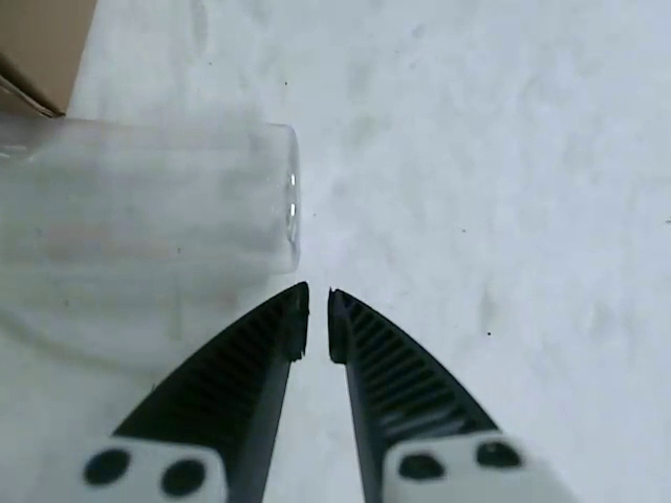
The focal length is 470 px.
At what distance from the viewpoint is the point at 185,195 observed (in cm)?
15.5

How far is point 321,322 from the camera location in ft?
0.52

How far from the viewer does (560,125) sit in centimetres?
18.7

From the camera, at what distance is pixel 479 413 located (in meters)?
0.09

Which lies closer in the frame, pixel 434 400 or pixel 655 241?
pixel 434 400

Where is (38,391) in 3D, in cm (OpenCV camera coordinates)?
(-9.1, 4.1, 14.0)

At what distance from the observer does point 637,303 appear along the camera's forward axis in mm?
184

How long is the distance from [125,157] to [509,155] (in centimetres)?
13.7

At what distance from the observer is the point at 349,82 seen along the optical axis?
0.564 ft

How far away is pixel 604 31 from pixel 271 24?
139 millimetres

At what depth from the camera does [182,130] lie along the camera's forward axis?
0.517 feet

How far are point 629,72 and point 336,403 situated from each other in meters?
0.18

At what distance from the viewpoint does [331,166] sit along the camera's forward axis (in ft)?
0.55

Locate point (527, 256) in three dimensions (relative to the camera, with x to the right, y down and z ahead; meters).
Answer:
(0.068, 0.002, 0.177)

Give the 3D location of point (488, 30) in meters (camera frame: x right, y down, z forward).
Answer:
(0.056, -0.087, 0.187)

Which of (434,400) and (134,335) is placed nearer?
(434,400)

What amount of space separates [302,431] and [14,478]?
0.278ft

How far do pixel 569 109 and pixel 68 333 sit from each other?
19.7 centimetres

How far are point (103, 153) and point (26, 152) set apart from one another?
2.2 cm

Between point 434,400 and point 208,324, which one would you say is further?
point 208,324

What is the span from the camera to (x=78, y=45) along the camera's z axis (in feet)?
0.48
